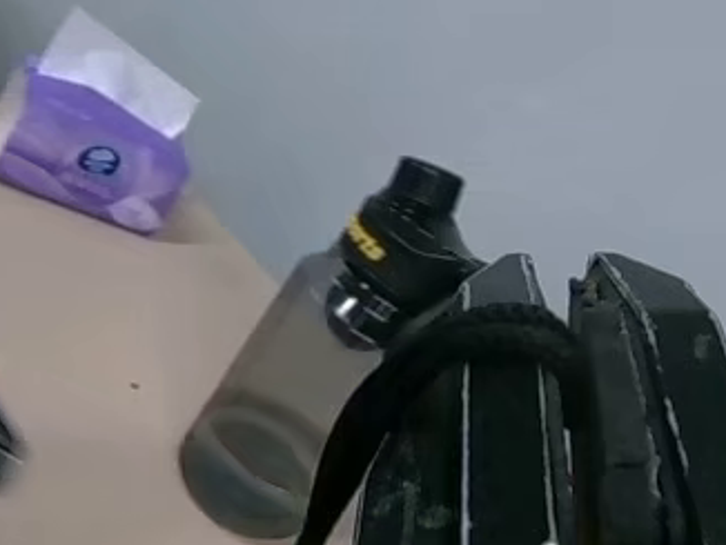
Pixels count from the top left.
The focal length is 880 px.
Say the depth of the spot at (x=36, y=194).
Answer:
60.4 cm
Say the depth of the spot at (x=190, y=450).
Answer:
44.7 cm
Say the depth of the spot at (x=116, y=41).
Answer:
65.8 cm
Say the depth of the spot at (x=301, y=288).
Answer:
43.2 cm
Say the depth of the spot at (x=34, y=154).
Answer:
59.2 cm
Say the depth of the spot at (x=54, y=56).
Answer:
63.0 cm
